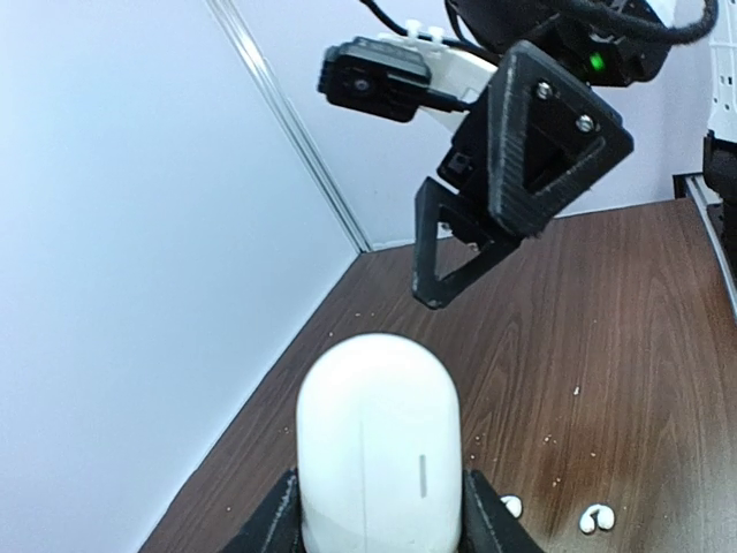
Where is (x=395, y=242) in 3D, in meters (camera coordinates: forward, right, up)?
(0.889, 0.039, 0.105)

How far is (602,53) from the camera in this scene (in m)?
0.193

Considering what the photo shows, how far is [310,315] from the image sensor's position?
0.808 meters

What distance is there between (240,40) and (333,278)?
590 mm

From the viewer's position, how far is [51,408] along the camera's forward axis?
39.9cm

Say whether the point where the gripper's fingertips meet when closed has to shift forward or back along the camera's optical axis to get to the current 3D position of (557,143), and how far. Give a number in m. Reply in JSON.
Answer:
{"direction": "forward", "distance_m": 0.046}

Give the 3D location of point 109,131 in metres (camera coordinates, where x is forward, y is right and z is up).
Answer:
(0.508, -0.451, 0.262)

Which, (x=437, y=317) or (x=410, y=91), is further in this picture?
(x=437, y=317)

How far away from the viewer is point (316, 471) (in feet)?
0.252

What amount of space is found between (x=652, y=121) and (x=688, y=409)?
468 millimetres

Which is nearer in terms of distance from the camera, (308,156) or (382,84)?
(382,84)

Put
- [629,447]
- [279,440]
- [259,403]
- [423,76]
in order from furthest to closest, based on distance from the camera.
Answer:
1. [259,403]
2. [279,440]
3. [629,447]
4. [423,76]

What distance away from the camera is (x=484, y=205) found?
210 mm

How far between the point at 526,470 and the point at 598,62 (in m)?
0.337

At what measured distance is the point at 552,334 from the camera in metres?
0.428

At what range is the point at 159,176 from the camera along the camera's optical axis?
0.580 m

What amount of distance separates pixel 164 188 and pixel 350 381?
652 mm

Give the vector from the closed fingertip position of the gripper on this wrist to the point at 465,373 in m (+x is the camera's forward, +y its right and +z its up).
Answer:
(0.357, 0.103, -0.050)

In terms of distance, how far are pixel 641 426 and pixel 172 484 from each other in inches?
25.62

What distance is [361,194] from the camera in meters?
0.865

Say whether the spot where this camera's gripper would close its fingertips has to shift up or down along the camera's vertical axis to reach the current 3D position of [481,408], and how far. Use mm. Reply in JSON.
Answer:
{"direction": "down", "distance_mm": 77}

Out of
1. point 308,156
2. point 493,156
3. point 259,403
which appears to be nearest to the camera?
point 493,156

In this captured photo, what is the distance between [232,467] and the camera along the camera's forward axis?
501 millimetres

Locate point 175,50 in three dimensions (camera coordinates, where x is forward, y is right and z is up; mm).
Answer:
(600, -405, 474)

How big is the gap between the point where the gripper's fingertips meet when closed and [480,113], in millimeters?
162

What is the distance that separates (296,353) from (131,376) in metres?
0.291

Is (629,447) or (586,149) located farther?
(629,447)
